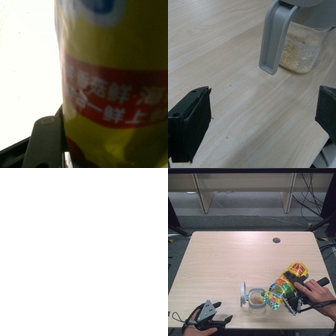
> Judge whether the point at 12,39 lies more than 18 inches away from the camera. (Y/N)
N
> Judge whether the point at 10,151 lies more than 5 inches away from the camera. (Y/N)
N
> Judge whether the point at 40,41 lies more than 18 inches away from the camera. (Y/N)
N
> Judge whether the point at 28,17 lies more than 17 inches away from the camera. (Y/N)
N
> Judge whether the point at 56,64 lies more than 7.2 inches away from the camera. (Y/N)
Y
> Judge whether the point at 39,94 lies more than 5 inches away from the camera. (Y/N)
Y
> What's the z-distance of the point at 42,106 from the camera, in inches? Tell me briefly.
Somewhere near 12.4 inches.
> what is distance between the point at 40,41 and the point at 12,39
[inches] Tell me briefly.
About 1.7 inches, straight-line.
